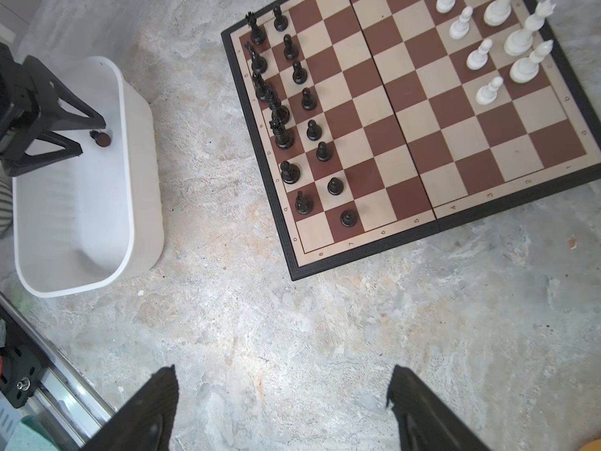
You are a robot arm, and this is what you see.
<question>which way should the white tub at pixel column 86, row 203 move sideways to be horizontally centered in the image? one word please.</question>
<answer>right</answer>
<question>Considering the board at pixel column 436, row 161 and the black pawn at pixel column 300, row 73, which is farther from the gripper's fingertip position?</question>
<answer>the black pawn</answer>
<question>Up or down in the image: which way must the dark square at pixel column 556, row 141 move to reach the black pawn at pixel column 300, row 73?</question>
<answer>up</answer>
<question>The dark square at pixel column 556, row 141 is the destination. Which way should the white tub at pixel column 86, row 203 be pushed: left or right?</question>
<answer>right</answer>
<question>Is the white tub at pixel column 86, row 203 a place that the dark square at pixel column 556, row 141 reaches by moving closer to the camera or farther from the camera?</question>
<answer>farther</answer>
